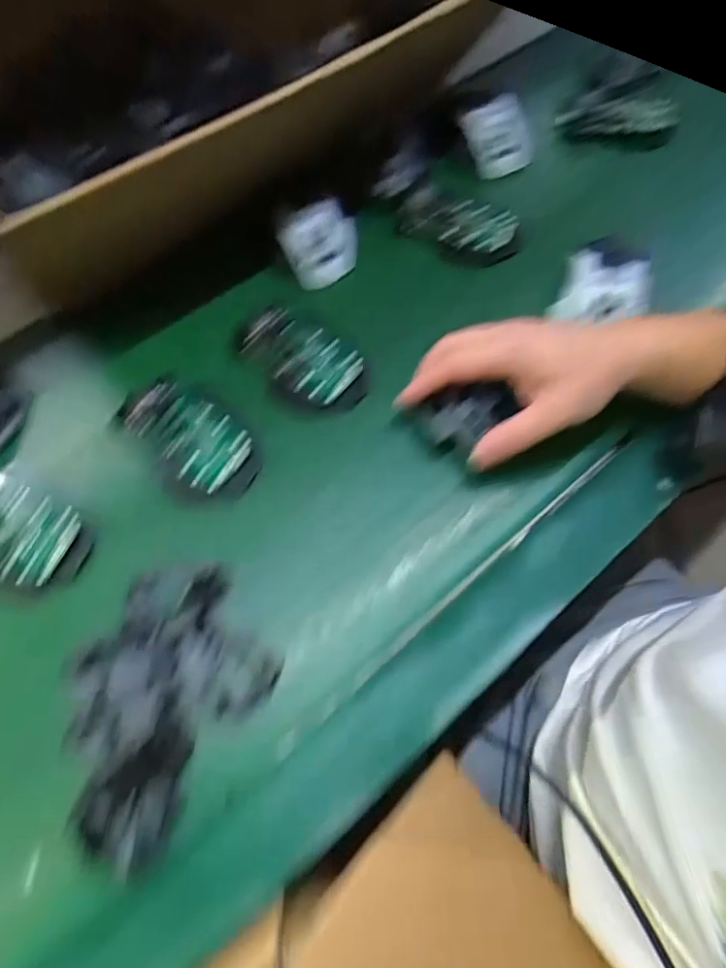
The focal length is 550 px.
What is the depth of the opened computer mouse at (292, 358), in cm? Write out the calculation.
Edge pixels: (247, 319), (359, 402)
True span ≈ 11.2 cm
Apparent span = √((359 - 247)² + (402 - 319)²) = 139 px
Depth = focal length × true span / apparent span = 550 × 11.2 / 139 = 44.3 cm
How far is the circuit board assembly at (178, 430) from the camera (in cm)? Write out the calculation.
Edge pixels: (147, 384), (242, 494)
True span ≈ 10.8 cm
Apparent span = √((242 - 147)² + (494 - 384)²) = 145 px
Depth = focal length × true span / apparent span = 550 × 10.8 / 145 = 41.0 cm
